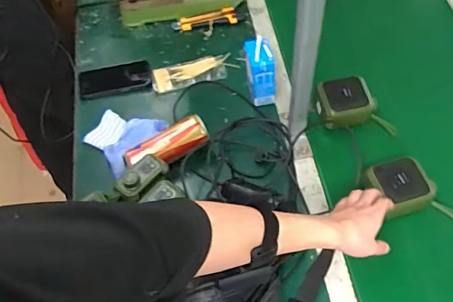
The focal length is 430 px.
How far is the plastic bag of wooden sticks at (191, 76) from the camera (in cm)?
89.6
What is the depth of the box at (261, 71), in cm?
81.1
